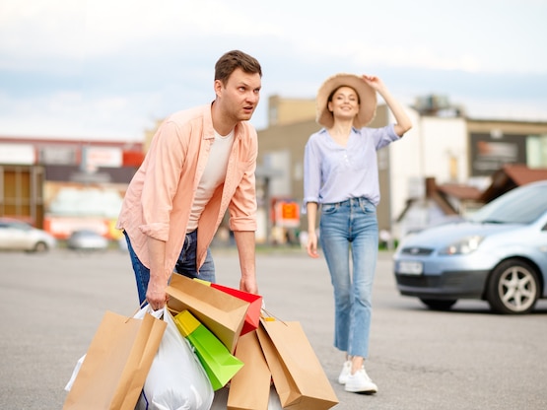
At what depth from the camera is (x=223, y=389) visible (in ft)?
14.6

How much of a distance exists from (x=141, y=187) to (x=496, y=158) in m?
67.5

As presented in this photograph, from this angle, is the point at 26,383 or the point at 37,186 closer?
the point at 26,383

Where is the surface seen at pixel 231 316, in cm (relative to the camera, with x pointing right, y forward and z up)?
(-19, 422, -50)

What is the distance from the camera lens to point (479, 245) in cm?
1190

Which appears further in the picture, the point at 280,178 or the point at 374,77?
the point at 280,178

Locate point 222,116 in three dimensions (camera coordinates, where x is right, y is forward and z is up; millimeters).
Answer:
(-252, 4665, 434)

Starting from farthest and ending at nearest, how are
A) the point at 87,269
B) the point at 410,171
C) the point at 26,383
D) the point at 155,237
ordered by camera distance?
the point at 410,171 → the point at 87,269 → the point at 26,383 → the point at 155,237

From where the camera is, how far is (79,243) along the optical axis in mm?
44596

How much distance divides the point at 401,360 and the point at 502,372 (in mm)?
899

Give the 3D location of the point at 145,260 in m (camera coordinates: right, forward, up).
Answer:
(-0.63, 4.64, -0.27)

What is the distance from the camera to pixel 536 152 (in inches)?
2837

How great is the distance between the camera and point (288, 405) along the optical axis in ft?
14.3

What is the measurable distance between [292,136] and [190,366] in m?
72.8

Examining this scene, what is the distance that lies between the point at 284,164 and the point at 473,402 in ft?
236

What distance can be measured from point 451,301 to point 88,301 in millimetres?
5217

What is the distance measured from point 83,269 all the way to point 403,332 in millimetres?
16856

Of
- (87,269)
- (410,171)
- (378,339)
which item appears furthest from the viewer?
(410,171)

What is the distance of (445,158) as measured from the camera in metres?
66.6

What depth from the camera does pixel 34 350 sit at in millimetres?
8351

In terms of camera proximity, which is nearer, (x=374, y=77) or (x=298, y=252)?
(x=374, y=77)

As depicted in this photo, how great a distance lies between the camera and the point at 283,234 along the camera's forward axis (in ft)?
235

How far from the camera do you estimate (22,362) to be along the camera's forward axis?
764cm
